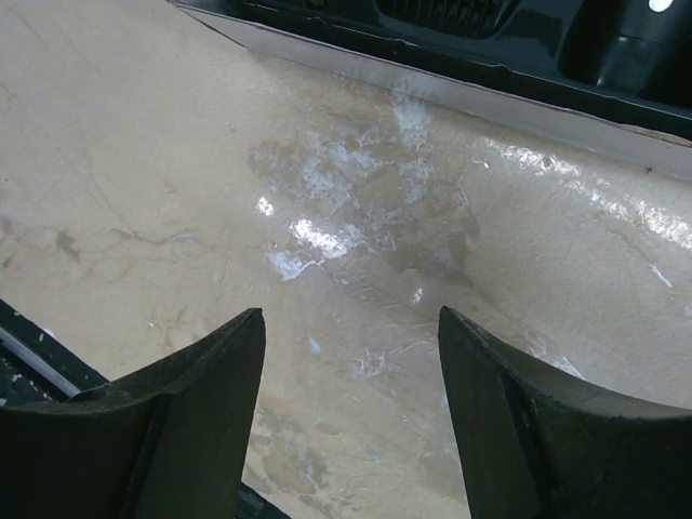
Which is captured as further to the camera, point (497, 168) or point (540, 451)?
point (497, 168)

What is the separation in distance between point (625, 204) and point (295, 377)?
0.185 m

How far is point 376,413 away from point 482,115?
15.9 cm

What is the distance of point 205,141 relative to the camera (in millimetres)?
236

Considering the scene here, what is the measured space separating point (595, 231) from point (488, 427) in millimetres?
130

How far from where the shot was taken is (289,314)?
238 mm

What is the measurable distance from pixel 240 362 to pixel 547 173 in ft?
0.501

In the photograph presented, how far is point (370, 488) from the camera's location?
239 millimetres

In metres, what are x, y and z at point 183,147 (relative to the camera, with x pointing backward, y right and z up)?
(-0.242, -0.098, 0.068)

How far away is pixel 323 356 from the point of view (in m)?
0.235

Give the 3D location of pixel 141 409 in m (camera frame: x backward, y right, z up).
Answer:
(-0.063, -0.032, -0.021)

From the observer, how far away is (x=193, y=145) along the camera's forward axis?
239mm

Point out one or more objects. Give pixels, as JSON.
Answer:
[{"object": "box", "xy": [454, 91]}]

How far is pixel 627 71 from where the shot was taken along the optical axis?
138 millimetres

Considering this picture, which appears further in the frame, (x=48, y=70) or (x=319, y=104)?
(x=48, y=70)

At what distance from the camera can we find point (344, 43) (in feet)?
0.496

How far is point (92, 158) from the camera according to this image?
26.2 cm

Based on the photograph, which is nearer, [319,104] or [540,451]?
[540,451]
